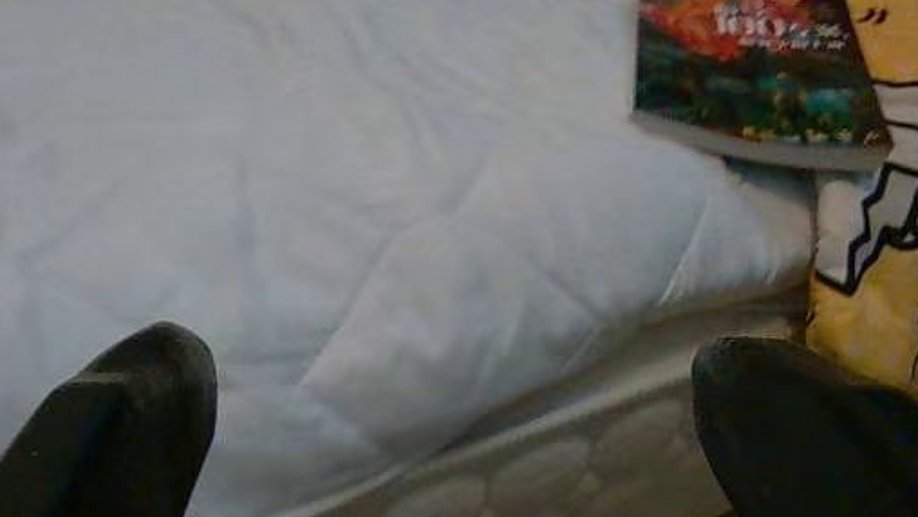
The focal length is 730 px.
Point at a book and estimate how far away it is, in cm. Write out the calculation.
Position in the image: (756, 46)
Opposite edges: (636, 68), (869, 77)
Size in the image = sqrt((869 - 636)^2 + (77 - 68)^2) = 233 px
Physical size ≈ 14.5 cm
Distance = focal length * physical size / size in the image = 730 * 14.5 / 233 = 45.4 cm
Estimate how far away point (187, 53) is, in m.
0.46
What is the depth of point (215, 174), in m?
0.37
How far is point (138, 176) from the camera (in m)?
0.36
